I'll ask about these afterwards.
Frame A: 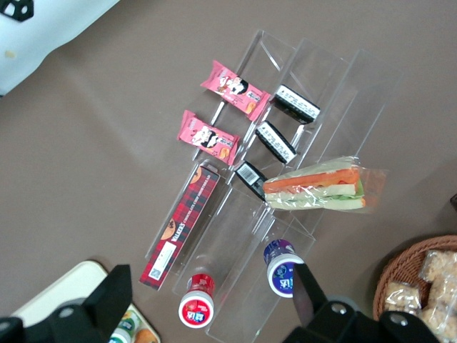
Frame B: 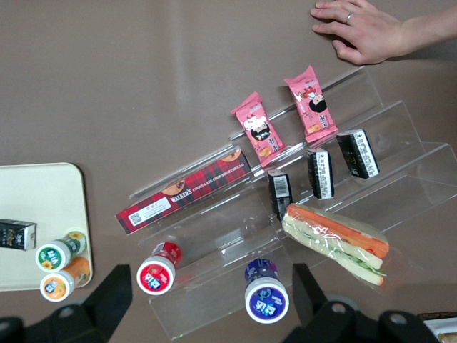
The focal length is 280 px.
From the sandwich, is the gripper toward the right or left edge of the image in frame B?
left
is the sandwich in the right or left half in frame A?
right
